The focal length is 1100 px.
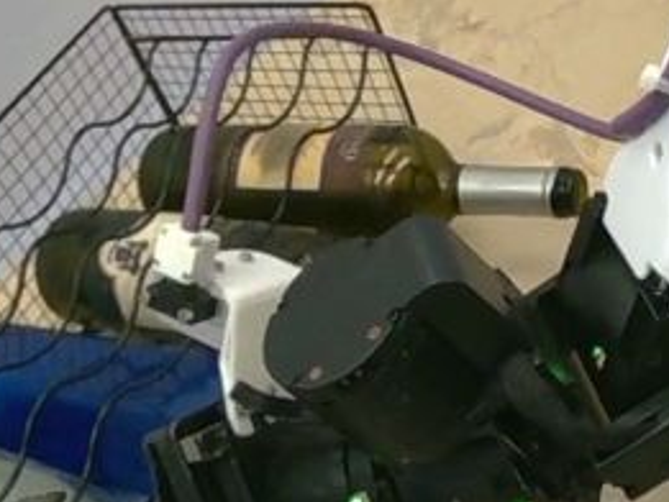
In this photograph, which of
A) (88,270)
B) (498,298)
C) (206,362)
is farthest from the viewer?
(88,270)

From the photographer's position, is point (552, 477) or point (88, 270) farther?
point (88, 270)

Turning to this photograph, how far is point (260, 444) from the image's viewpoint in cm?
41.5

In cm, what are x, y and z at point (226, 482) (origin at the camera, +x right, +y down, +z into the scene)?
(-3.9, 8.6, 40.8)

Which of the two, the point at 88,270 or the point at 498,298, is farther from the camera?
the point at 88,270

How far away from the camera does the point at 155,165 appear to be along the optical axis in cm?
73.1

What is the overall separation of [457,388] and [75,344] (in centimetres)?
33.2

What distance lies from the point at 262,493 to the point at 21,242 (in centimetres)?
49.4

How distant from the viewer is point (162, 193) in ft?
2.33

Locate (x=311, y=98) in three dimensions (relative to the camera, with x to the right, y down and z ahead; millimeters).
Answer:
(-15, -116, 865)

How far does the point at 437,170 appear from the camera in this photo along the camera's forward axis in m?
0.64

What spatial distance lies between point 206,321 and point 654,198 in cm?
18.4

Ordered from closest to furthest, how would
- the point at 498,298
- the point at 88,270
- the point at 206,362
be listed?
the point at 498,298, the point at 206,362, the point at 88,270

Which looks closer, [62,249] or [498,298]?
[498,298]

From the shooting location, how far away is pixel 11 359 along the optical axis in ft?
2.03

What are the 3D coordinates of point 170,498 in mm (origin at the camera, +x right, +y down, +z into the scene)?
(-61, 94, 422)

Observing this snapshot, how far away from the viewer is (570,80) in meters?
0.77

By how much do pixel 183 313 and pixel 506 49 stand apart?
47.1 centimetres

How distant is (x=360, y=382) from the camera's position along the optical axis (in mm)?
325

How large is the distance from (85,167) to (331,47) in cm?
21.5

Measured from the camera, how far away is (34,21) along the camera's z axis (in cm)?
83.0

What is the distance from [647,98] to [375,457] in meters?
0.14

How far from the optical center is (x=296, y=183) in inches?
26.07
